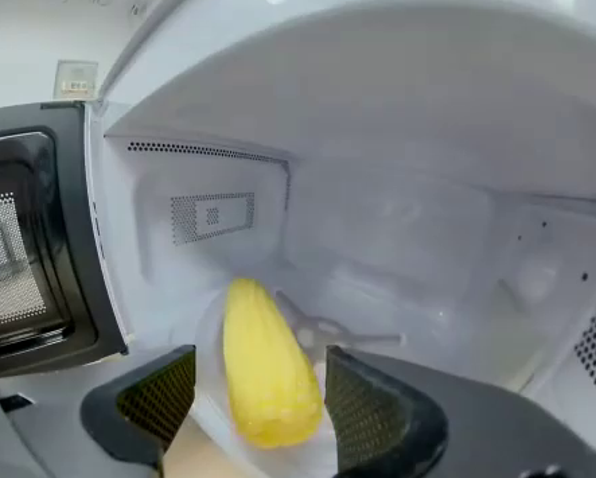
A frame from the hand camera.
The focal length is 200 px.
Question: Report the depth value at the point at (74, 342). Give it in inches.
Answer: Roughly 4.1in

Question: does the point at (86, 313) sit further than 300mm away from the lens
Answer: No

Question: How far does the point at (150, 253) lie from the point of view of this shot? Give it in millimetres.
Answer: Roughly 165mm

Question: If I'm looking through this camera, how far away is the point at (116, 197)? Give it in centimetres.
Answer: Roughly 11.3cm

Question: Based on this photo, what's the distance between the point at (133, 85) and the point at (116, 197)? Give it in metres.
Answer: Roughly 0.088m

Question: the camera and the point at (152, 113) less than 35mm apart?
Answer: No

